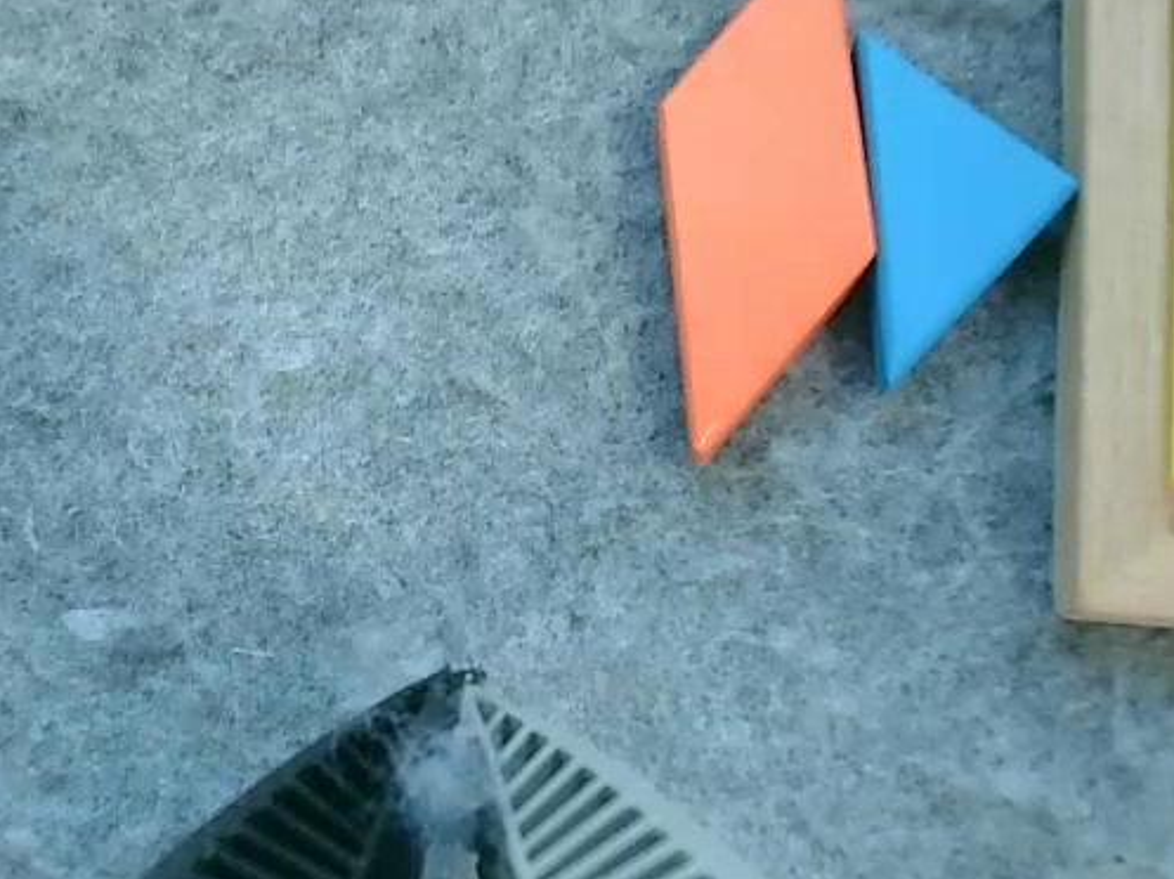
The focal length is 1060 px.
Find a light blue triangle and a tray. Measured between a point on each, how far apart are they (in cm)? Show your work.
Light blue triangle: at (946, 199), depth ~ 13.1 cm
Tray: at (1111, 447), depth ~ 12.4 cm
Gap across the image ~ 3.5 cm
Depth gap = 13.1 - 12.4 = 0.7 cm
Total distance = sqrt(gap across the image**2 + depth gap**2) = sqrt(3.5**2 + 0.7**2) = 3.6 cm
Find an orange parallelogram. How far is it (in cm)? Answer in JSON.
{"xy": [761, 199], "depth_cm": 13.5}
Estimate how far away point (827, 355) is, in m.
0.140
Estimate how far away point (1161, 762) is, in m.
0.126
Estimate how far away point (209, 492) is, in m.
0.152
